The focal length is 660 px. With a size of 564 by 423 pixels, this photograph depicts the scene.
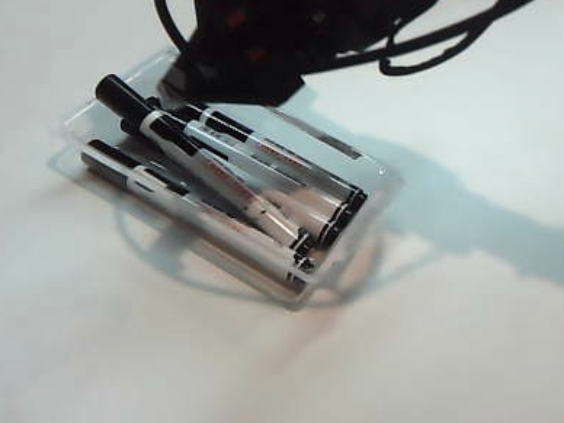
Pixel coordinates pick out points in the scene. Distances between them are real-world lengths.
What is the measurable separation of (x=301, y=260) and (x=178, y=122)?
0.353 ft

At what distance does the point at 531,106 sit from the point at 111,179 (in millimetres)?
309

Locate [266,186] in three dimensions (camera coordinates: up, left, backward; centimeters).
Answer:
(1.4, 0.9, -37.5)

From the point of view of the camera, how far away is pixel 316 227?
0.361 meters

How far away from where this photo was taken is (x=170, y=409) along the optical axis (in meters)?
0.300

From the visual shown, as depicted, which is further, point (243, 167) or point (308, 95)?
point (308, 95)

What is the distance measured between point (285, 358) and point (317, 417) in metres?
0.033

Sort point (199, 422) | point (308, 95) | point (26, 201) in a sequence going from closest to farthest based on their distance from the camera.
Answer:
point (199, 422)
point (26, 201)
point (308, 95)

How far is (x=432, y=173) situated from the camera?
1.385 ft

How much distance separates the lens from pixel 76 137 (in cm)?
39.8

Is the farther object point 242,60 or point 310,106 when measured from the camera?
point 310,106

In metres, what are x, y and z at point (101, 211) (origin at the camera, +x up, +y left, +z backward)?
(0.000, 0.097, -0.366)

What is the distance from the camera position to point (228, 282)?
0.347 metres

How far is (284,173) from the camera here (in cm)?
38.2

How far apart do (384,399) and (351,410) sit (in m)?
0.018

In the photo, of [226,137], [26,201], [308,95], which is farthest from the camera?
[308,95]

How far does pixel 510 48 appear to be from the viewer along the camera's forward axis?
0.532 metres

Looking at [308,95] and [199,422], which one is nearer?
[199,422]

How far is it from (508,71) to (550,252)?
0.591 feet

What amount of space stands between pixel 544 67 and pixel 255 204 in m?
0.299

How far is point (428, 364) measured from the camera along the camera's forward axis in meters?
0.330

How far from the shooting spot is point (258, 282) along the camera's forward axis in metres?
0.350

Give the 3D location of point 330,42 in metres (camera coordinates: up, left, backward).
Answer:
(0.069, -0.020, -0.271)
